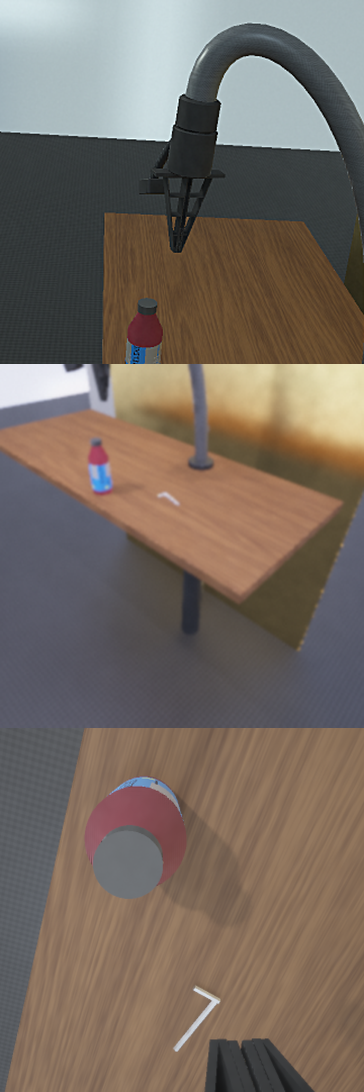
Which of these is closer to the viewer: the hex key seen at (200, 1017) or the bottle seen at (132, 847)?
The bottle.
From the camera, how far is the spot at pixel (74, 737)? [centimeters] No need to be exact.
About 108 cm.
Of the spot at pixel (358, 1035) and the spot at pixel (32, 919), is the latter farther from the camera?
Yes.
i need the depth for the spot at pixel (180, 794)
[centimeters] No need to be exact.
About 30 cm.
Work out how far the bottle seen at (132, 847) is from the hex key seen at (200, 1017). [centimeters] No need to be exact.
About 26 cm.
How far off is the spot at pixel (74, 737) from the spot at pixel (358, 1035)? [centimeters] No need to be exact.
About 104 cm.
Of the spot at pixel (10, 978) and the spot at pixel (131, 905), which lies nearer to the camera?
The spot at pixel (131, 905).
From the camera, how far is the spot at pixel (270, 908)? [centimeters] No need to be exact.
About 34 cm.
